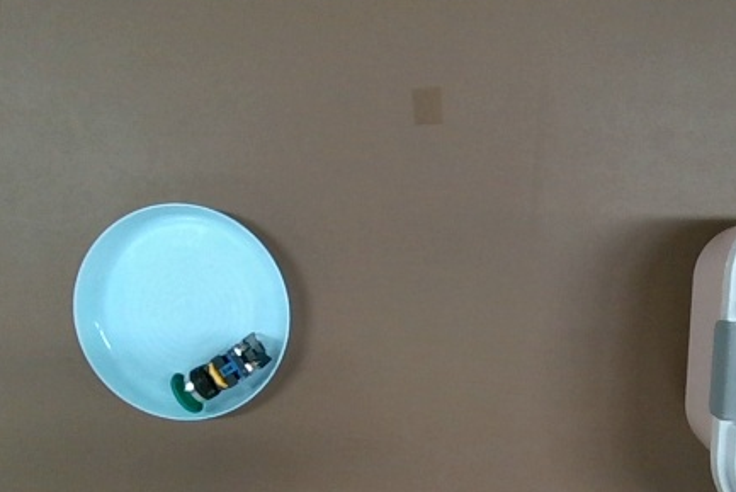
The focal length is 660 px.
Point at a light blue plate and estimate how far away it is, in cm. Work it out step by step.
Location: (177, 281)
Opposite edges: (73, 312), (289, 312)
Span in pixels = 289 − 73 = 216 px
True span ≈ 18.6 cm
Depth = focal length × true span / span in pixels = 660 × 18.6 / 216 = 56.8 cm
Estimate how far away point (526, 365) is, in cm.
57.8
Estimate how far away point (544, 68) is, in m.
0.543
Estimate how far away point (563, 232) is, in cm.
56.1
